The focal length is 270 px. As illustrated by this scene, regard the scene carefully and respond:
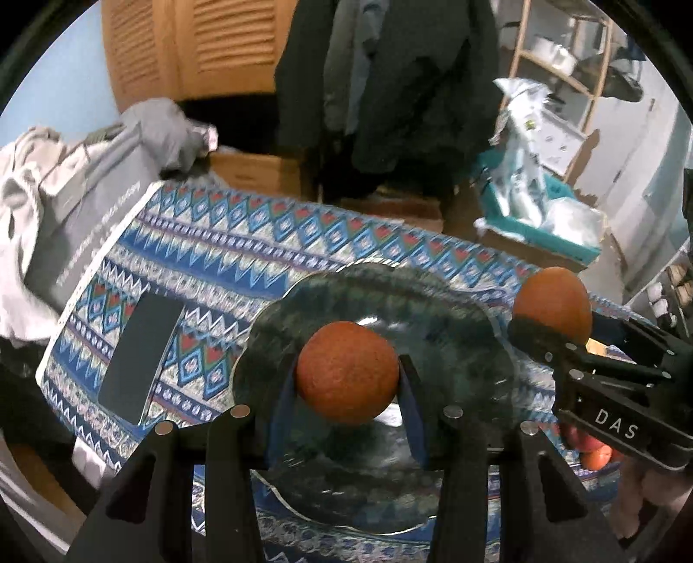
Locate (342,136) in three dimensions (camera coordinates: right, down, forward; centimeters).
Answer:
(-0.5, -33.3, 50.1)

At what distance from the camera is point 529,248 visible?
46.8 centimetres

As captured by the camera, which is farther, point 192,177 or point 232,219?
point 192,177

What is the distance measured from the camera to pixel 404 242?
329mm

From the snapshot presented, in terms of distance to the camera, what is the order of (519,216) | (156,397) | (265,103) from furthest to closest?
(265,103) > (519,216) > (156,397)

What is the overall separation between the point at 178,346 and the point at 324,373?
23.8cm

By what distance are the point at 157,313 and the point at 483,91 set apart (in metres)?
0.667

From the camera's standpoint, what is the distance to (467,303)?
23.5cm

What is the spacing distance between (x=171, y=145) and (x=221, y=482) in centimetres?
73.2

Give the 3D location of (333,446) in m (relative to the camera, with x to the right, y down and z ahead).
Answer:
(-0.010, 0.140, 0.211)

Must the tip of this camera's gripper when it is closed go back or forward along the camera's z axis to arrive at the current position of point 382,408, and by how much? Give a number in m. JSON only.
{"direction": "back", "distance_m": 0.031}

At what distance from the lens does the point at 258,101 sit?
0.625 metres

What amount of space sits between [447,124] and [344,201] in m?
0.369

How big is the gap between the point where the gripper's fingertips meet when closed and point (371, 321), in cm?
14.4

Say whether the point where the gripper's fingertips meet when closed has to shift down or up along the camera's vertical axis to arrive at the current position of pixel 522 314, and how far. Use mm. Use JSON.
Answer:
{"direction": "up", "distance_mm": 22}

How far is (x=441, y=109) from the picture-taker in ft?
1.506

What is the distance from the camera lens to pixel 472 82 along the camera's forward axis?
362mm

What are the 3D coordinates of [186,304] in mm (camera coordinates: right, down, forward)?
(-190, 15, 279)

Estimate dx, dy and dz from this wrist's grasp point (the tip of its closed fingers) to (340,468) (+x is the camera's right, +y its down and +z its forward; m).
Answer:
(-0.004, 0.122, 0.069)

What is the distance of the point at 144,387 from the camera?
209 millimetres

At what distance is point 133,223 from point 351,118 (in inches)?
17.39

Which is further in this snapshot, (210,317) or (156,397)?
(210,317)

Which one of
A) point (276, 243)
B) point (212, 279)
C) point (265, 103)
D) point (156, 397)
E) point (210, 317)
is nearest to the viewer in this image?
point (156, 397)

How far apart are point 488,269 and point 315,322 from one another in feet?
0.738

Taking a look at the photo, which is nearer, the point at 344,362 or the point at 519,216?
the point at 344,362

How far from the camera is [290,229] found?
0.332 meters

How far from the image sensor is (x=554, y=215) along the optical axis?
0.457 metres
